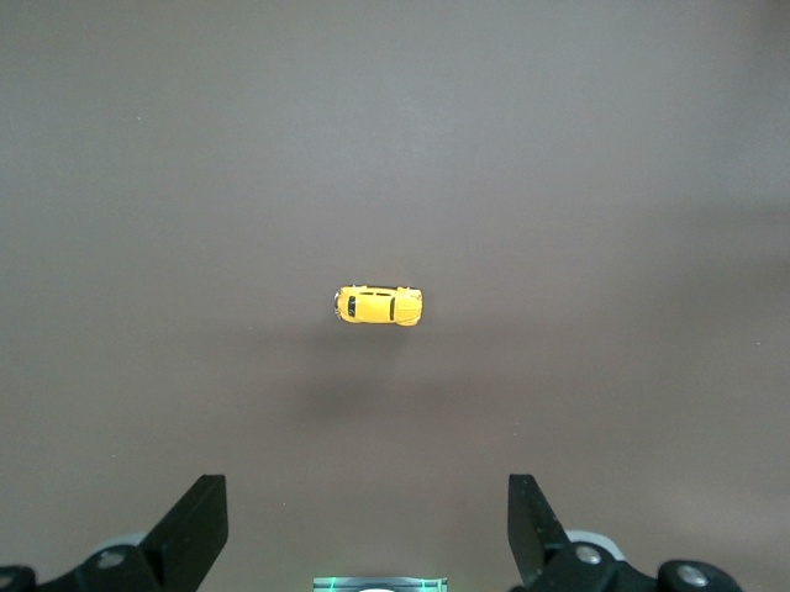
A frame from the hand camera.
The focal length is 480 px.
In the direction the gripper is pointing, how far off is the yellow car? (Unit: mm)
425 mm
Could you work out how far sideways the hand needs to shift to line up with the yellow car? (Unit: mm)
39 mm left
In the wrist camera image, does the gripper need to move up or down to point straight at the yellow car?
up
